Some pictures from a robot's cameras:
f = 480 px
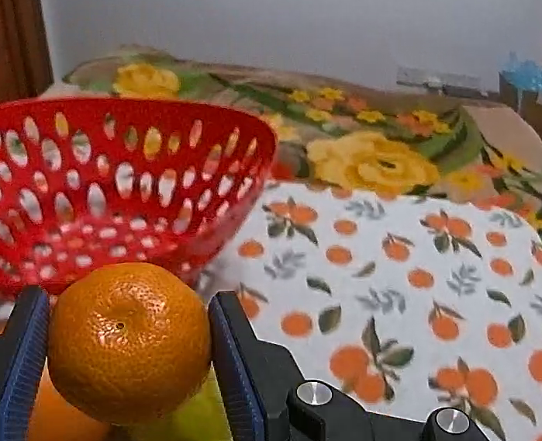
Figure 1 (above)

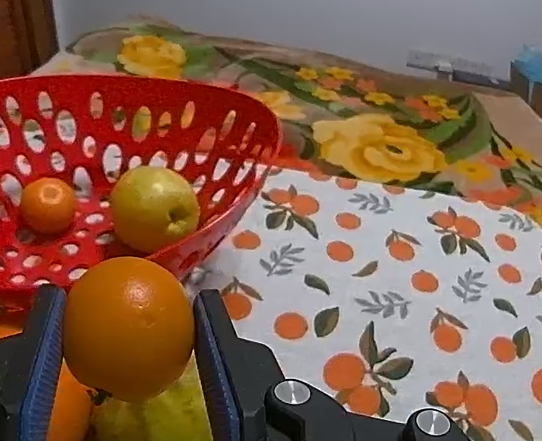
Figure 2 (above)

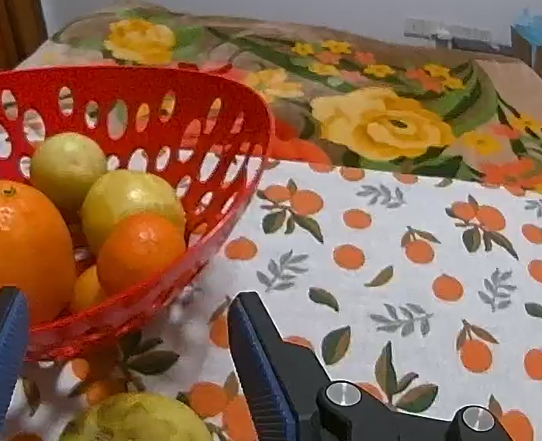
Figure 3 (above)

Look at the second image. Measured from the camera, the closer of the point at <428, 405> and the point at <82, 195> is the point at <428, 405>.
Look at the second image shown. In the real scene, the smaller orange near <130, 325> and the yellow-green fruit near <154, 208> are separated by 19.0 cm, point to point.
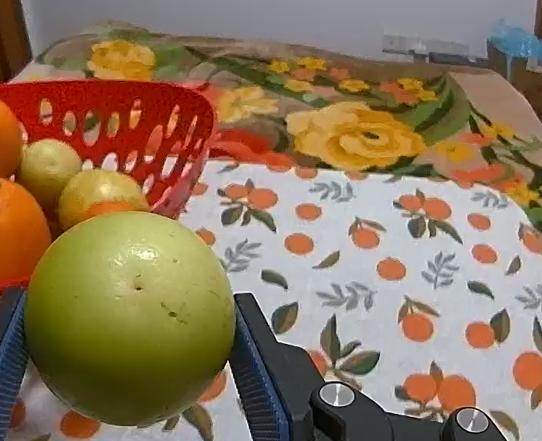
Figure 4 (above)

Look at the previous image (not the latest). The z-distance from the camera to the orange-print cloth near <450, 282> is 28.2 cm.
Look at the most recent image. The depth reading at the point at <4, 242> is 22.3 cm.
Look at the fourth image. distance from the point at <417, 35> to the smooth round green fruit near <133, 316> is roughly 222.7 cm
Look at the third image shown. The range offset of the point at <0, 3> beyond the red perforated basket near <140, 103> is 79.0 cm.
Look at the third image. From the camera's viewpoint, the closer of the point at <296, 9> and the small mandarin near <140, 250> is the small mandarin near <140, 250>.
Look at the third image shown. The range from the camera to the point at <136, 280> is 20.1 cm.
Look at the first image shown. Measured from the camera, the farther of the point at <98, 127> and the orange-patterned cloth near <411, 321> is the point at <98, 127>.
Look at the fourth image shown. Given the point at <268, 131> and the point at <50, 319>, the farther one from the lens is the point at <268, 131>.
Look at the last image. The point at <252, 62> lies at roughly 129.7 cm from the camera.
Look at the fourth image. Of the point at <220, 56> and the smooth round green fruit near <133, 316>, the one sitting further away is the point at <220, 56>.
